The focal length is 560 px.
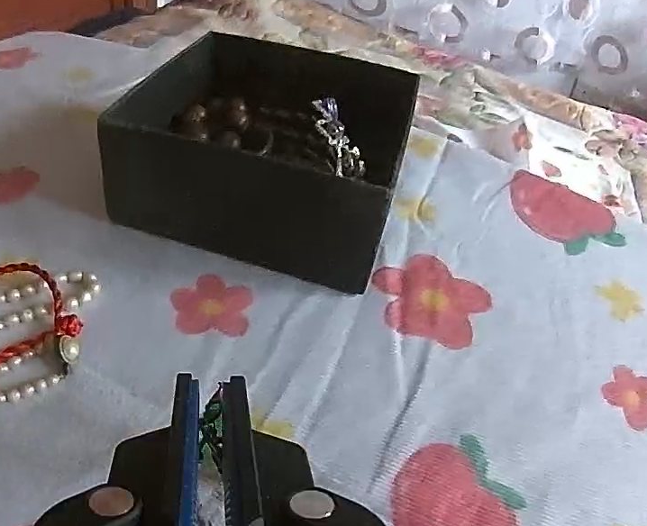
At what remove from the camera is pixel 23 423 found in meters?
0.166

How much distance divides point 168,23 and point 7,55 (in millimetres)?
799

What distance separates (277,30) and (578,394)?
113.7 cm

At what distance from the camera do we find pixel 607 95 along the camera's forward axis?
181.6 cm

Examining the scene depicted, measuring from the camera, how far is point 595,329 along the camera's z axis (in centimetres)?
25.1

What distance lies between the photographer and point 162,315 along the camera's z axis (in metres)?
0.215

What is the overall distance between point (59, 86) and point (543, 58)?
1896mm

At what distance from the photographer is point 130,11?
3.968 feet

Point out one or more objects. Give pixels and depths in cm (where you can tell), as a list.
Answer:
- green bracelet (211, 429)
- box (241, 208): 22.6 cm

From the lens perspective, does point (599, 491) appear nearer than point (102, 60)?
Yes

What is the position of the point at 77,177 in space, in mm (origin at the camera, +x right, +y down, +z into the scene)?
(-132, -47, 277)

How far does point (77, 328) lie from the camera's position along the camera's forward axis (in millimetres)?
199

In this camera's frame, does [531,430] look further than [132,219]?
No

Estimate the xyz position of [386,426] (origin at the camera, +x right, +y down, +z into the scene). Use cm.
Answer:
(2.4, 5.8, 19.4)

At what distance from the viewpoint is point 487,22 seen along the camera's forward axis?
183.4 centimetres

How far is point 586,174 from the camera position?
3.174ft

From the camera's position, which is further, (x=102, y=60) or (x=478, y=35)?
(x=478, y=35)

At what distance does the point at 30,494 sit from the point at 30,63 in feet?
1.206
